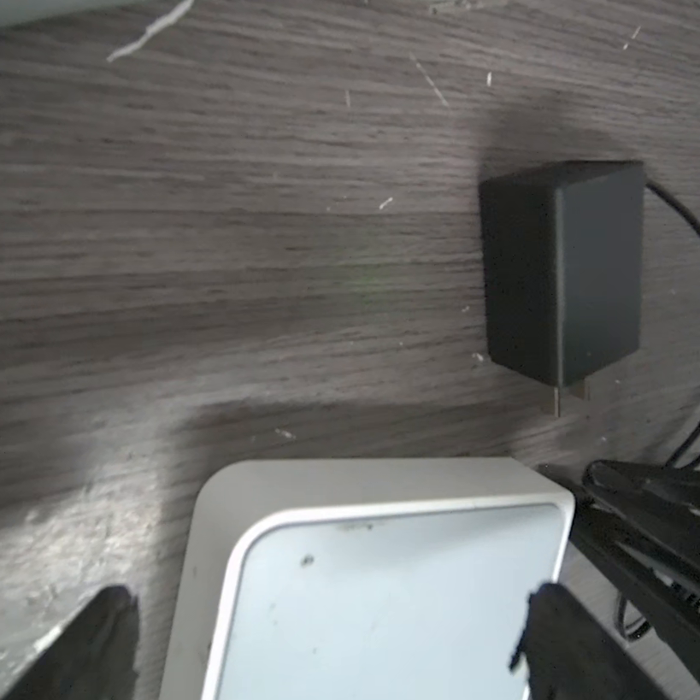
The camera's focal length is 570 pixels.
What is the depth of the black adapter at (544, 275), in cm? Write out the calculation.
Actual span ≈ 4.0 cm
Edge pixels: (485, 275), (641, 275)
Span in the image = 641 − 485 = 156 px
Distance from the camera = focal length × actual span ÷ span in the image = 570 × 4.0 ÷ 156 = 14.6 cm
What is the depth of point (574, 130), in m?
0.168
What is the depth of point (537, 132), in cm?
16.1
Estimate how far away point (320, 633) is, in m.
0.123
